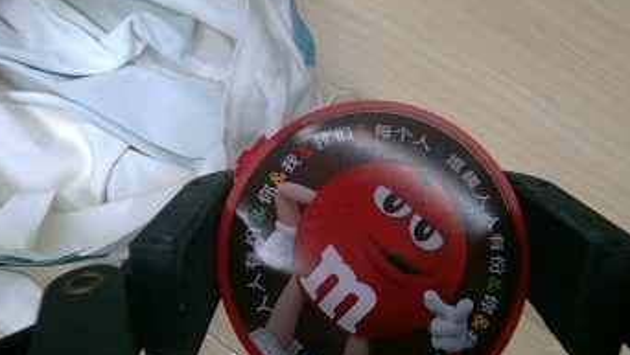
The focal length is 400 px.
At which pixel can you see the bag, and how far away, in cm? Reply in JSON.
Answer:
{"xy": [98, 89], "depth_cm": 28.9}

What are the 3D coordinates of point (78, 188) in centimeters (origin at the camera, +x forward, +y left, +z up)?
(28.9, 16.7, -0.8)

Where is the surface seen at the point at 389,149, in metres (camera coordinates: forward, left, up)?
(0.076, -0.014, 0.005)

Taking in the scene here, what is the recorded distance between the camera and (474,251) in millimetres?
75

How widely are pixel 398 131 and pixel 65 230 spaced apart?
10.18 inches

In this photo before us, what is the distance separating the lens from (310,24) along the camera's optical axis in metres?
0.33

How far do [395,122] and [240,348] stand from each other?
25.4 cm

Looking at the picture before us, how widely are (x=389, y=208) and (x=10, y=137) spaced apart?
0.30 meters

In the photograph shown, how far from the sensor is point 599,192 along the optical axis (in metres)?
0.30

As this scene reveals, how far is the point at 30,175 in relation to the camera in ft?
0.91

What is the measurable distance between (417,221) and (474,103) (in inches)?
10.69

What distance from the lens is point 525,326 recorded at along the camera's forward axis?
0.936ft

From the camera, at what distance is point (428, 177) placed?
7.5 centimetres

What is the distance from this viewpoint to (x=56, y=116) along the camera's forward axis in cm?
30.0

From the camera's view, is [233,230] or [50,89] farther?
[50,89]

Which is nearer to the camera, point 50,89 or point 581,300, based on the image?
point 581,300

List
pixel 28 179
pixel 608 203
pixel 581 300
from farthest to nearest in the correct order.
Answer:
pixel 608 203 → pixel 28 179 → pixel 581 300

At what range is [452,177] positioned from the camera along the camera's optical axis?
0.247ft
